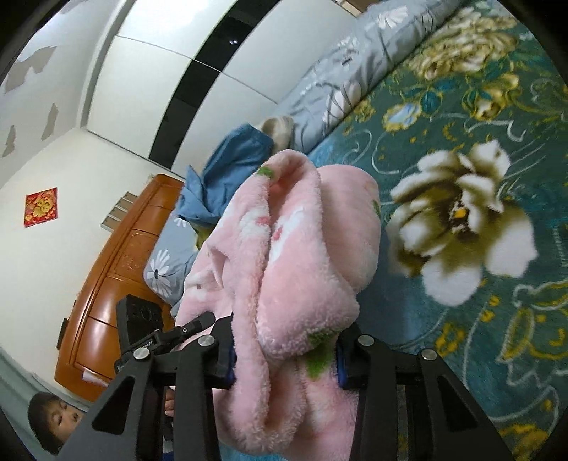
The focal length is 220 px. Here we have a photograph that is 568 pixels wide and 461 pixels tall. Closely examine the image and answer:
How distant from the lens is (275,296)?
0.083m

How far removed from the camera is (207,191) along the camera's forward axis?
531 mm

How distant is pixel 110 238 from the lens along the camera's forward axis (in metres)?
1.055

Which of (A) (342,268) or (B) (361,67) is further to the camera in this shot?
(B) (361,67)

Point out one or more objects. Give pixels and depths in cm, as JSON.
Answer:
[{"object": "grey flowered quilt", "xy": [340, 70], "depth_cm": 40.7}]

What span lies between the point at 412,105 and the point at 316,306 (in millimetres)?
330

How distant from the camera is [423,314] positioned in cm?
14.1

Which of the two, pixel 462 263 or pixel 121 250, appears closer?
pixel 462 263

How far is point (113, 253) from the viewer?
1.013 m

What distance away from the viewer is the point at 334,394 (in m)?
0.075

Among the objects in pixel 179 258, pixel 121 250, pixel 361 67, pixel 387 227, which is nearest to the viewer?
pixel 387 227

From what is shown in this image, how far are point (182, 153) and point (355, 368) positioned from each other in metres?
2.123

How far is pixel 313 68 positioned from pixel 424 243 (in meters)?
1.172

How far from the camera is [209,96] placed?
54.53 inches

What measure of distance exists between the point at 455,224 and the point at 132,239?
1.464 m

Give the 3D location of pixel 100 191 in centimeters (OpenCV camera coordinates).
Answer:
(-147.3, -43.7, 126.1)

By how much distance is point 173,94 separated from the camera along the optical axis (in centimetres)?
132.4

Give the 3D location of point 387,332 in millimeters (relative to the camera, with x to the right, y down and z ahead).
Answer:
(89, 75, 162)
